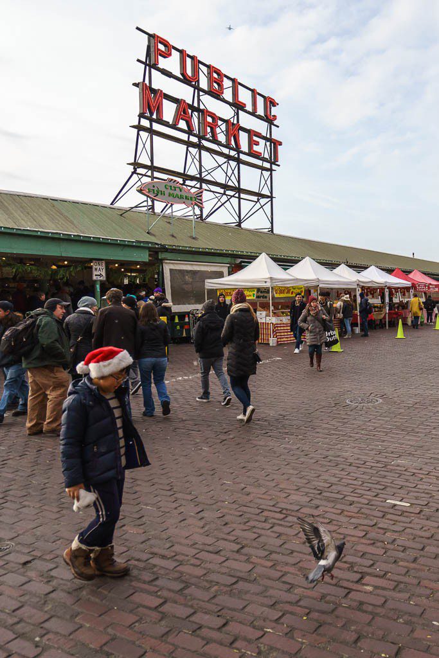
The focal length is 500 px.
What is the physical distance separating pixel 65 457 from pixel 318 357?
9.89 meters

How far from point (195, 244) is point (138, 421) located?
573 inches

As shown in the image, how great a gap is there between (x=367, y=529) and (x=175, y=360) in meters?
11.2

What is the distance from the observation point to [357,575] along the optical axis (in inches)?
136

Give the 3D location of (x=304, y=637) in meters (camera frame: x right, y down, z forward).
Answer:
(0.47, 1.72, 2.81)

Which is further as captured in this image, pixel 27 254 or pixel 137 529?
pixel 27 254

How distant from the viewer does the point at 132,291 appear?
19.2 meters

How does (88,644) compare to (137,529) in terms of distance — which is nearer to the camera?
(88,644)

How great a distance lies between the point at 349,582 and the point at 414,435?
3.82 metres

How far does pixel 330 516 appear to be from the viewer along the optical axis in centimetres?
433

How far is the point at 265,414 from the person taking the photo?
817cm

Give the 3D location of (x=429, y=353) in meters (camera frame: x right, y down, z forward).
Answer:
(6.60, 0.78, 15.81)

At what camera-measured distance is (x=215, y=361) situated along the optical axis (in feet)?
29.4

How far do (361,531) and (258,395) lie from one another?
5636 mm

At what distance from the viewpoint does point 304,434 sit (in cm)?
691

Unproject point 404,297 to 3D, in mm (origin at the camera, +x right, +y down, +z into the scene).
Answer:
(11310, -1944, 30781)

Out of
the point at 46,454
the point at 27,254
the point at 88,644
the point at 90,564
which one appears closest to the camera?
the point at 88,644

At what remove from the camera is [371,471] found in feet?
17.8

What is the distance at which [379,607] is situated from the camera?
3.07m

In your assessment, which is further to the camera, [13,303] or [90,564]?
[13,303]

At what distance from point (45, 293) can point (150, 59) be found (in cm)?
1457

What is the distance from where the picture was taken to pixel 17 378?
817cm

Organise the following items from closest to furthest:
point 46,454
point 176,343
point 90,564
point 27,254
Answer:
point 90,564, point 46,454, point 27,254, point 176,343
